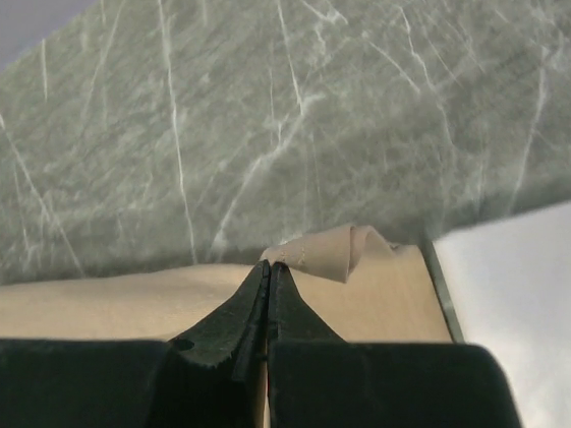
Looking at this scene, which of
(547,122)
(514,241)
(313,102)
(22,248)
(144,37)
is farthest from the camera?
(22,248)

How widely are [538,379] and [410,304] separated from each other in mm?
87

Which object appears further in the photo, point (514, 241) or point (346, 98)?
point (346, 98)

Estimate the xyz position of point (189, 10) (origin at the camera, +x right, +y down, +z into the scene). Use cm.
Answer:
(-8.6, -18.3, 36.1)

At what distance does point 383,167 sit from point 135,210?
0.747ft

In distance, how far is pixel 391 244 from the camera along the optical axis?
0.988 ft

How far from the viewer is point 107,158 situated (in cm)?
38.6

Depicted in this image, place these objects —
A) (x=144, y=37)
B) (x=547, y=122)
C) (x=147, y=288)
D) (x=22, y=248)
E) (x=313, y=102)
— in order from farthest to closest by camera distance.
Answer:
(x=22, y=248), (x=144, y=37), (x=147, y=288), (x=313, y=102), (x=547, y=122)

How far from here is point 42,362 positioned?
0.033m

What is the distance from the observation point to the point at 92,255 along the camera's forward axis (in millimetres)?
390

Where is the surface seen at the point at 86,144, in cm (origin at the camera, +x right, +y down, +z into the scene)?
(-19.7, -6.8, 39.4)

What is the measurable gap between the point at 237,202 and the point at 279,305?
250 millimetres

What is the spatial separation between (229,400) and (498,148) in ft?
0.947

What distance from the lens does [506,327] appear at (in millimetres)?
247

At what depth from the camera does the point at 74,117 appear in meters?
0.399

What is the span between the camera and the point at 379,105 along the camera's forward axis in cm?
30.9

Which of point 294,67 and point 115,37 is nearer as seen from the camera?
point 294,67

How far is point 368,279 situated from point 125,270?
23.1 cm

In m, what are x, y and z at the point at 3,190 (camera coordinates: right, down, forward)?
(-0.303, -0.025, 0.428)

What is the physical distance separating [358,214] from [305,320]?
230 mm

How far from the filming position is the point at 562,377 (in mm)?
240

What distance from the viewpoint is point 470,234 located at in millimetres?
255

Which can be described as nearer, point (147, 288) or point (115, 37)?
point (147, 288)
